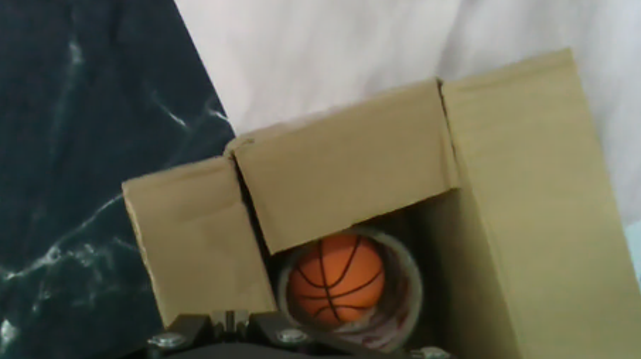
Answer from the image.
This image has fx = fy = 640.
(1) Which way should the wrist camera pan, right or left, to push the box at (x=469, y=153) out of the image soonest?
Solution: Left.
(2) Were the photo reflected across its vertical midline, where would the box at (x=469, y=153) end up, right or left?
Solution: Left.
